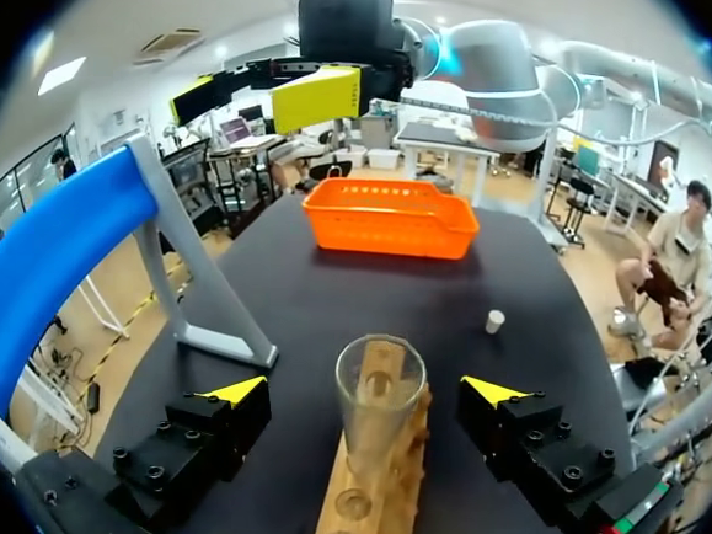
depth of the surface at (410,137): 1.53 m
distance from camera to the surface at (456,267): 0.42 m
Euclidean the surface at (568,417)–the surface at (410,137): 1.69 m
